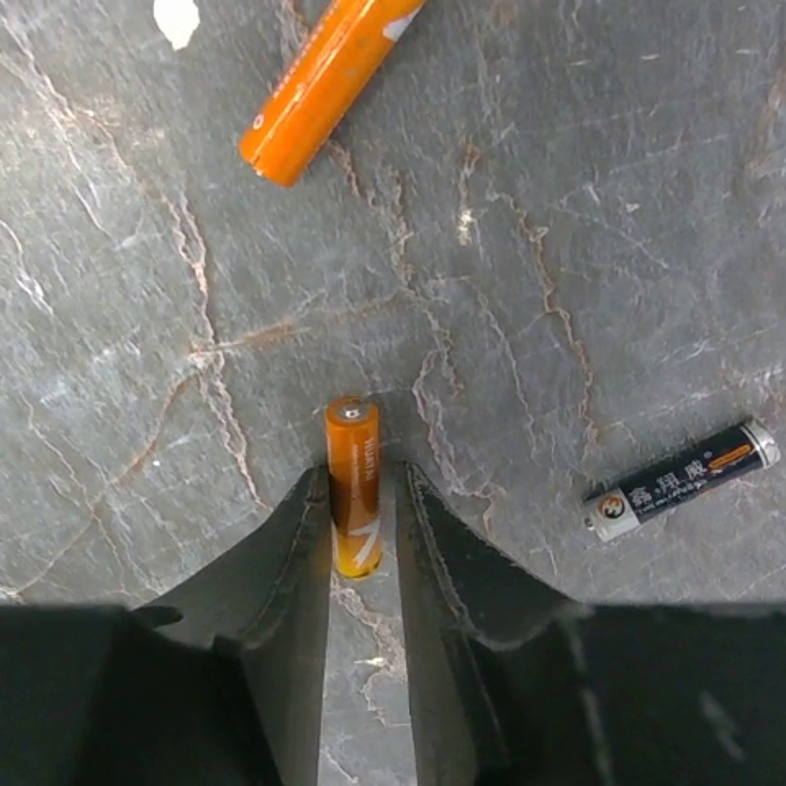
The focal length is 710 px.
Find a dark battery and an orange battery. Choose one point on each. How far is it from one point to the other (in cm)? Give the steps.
Dark battery: pixel (737, 451), depth ≈ 15.0 cm
Orange battery: pixel (356, 33), depth ≈ 9.7 cm
Gap in the image plane ≈ 10.1 cm
Depth gap = 15.0 − 9.7 = 5.3 cm
Total distance = √(gap in the image plane² + depth gap²) = √(10.1² + 5.3²) = 11.4 cm
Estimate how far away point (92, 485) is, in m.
0.147
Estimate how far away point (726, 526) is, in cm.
17.5
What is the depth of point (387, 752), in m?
0.218
